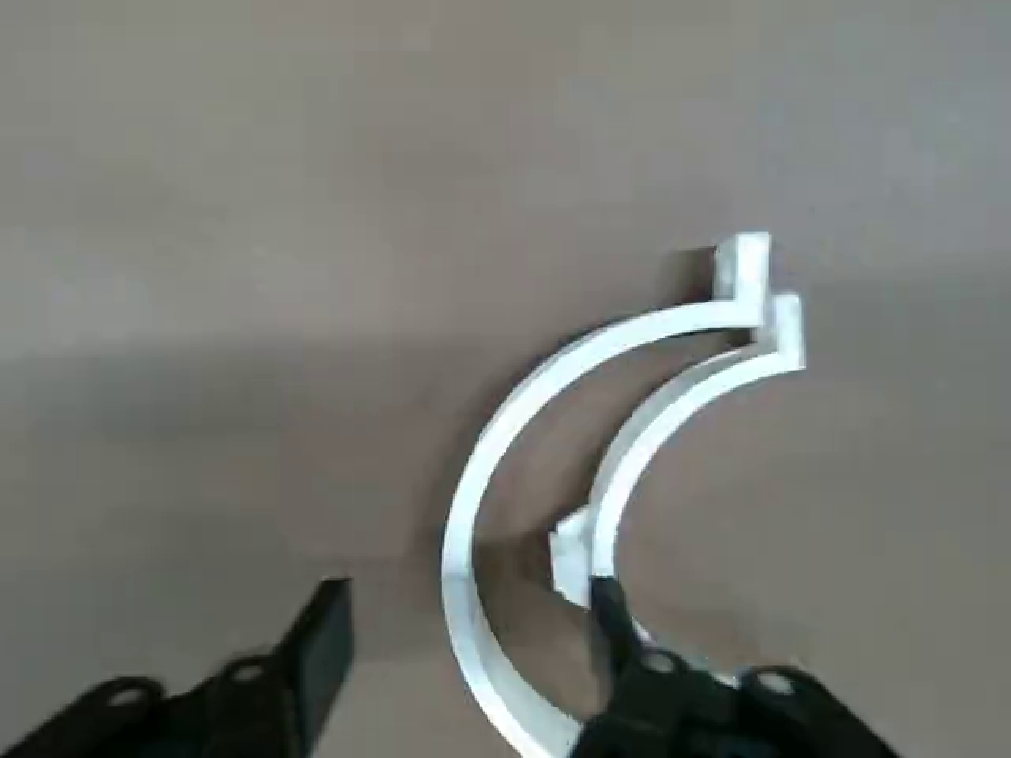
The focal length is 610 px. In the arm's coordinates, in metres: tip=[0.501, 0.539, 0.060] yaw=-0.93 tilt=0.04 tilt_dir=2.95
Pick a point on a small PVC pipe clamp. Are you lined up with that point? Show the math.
Small PVC pipe clamp: pixel (657, 414)
Going straight down, the gripper lands at: (484, 541)
Offset right in the image ~ 0.049 m
Offset up in the image ~ 0.043 m
Image right, in the arm's axes = (cos(yaw), sin(yaw)) = (cos(-0.93), sin(-0.93)) = (0.598, -0.802)
Image up, in the arm's axes = (-sin(yaw), cos(yaw)) = (0.802, 0.598)
Move = offset right * image right + offset up * image up = 0.049 * (0.598, -0.802) + 0.043 * (0.802, 0.598) = (0.064, -0.014) m
New position = tip + move = (0.501, 0.539) + (0.064, -0.014) = (0.565, 0.525) m
Length of the move = sqrt(0.064**2 + (-0.014)**2) = 0.066 m
Lined up (within 0.02 m)? 0.066 >= 0.02, so no
